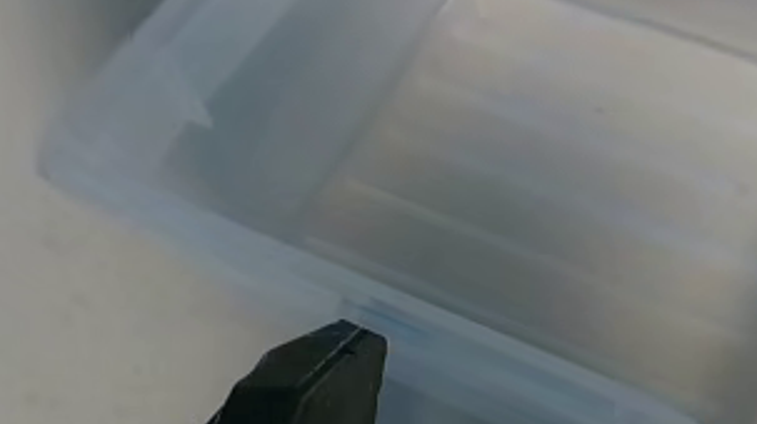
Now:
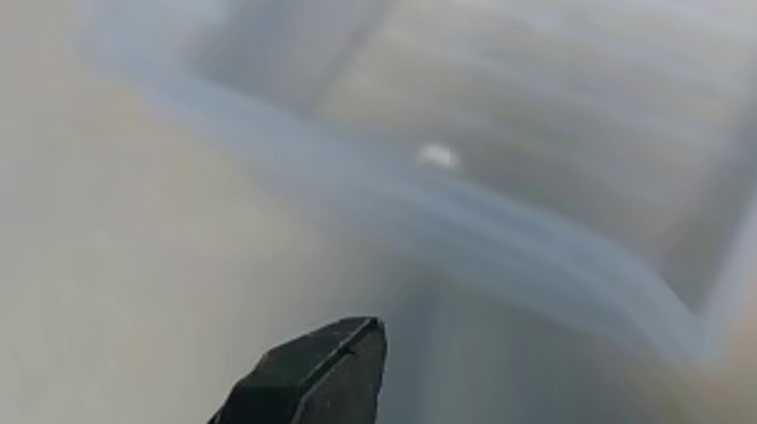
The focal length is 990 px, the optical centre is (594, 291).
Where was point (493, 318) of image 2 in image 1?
out of view
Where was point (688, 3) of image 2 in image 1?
[708, 108]
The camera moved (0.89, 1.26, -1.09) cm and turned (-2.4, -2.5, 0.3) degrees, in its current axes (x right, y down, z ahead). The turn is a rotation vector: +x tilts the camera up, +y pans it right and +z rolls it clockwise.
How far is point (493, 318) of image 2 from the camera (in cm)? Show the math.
Match in image 1: out of view, so can't triangulate
Estimated depth ≈ 14.2 cm
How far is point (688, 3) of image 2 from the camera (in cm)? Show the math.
Match in image 1: (708, 108)
Lens distortion: small
With the camera's turn undone = (708, 108) rotated by (2.4, 2.5, -0.3) degrees = (752, 63)
Shift in x = 752 - 688 = 64 px
Pixels from centre = 752 - 594 = 158 px
Depth = (focal length · move right - pixels from centre · move ahead) / shift = (990 · 0.89 - 158 · (-1.09)) / 64 = (881.1 - (-172.22)) / 64 = 1053.32 / 64 = 16.5 cm
